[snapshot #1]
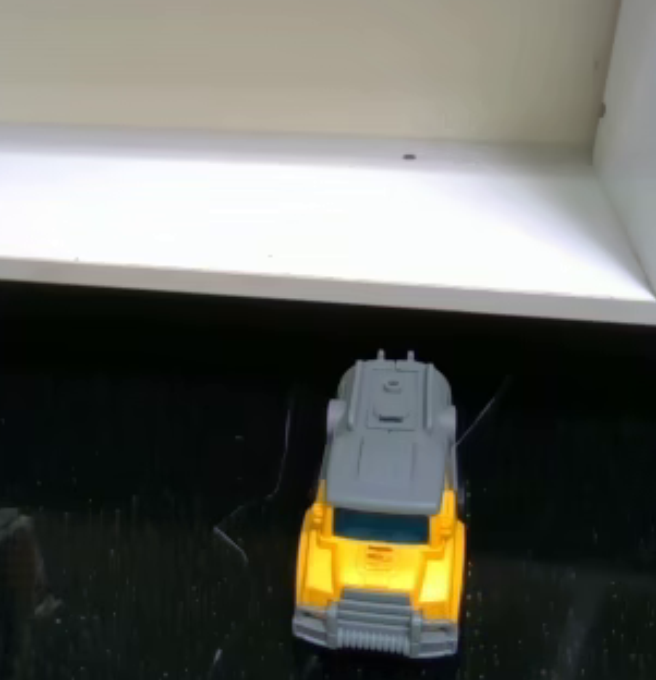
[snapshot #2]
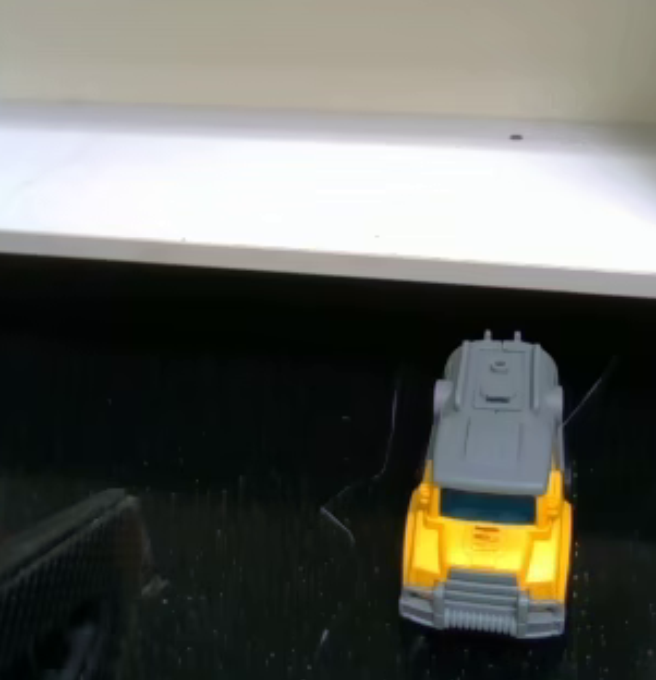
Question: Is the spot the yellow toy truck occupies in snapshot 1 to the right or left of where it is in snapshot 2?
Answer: left

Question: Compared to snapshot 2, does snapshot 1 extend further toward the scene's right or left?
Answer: right

